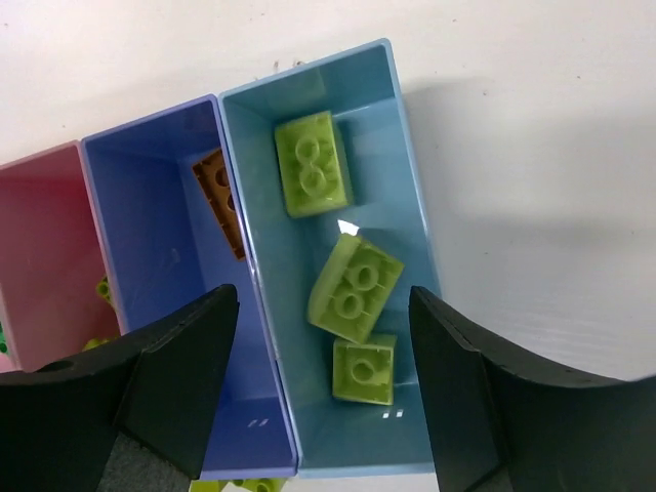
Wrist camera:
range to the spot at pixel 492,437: 68mm
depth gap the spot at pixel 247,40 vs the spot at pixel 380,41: 89mm
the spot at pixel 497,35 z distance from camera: 202mm
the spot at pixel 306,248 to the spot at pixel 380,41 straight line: 115mm
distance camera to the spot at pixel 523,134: 203mm
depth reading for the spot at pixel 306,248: 225mm
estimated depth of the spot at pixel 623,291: 197mm
